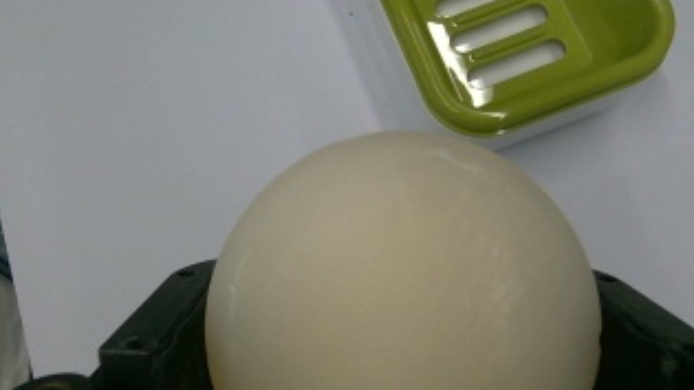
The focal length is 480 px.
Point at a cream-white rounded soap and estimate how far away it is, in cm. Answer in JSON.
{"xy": [404, 316], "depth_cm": 7.0}
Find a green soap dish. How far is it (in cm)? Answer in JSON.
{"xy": [518, 53], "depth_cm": 19.7}
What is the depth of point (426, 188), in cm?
7.2
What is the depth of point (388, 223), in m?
0.071
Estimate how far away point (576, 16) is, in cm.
19.5
